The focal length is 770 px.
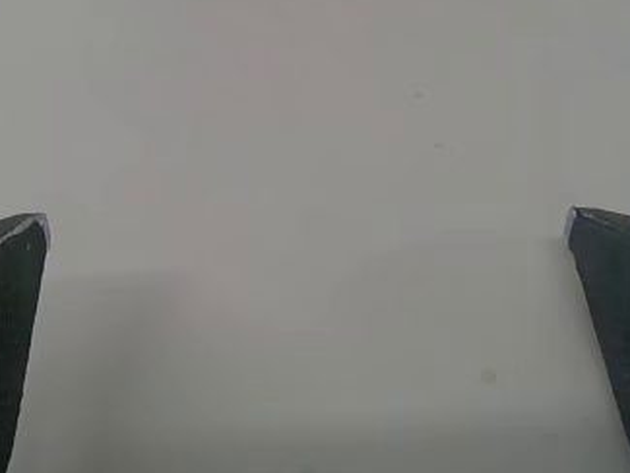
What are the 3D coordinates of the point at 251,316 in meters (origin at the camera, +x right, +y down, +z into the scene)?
(-0.009, 0.011, 0.108)

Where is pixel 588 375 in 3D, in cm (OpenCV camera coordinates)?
(3.6, 1.8, 10.3)

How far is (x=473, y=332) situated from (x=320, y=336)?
21 millimetres

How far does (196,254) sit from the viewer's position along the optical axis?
4.50 inches

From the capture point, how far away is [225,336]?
0.345 feet

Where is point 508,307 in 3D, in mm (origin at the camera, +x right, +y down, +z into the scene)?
(27, 10, 109)

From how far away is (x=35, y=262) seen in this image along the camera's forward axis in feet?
0.30

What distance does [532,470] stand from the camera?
0.10 m

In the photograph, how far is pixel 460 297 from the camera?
11.0 centimetres

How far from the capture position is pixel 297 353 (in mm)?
105

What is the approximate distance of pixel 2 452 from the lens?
0.08 meters

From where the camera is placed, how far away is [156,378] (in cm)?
9.9

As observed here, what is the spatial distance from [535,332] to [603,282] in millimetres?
16

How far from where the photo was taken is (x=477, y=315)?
10.8cm

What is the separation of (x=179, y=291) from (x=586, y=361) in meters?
0.06
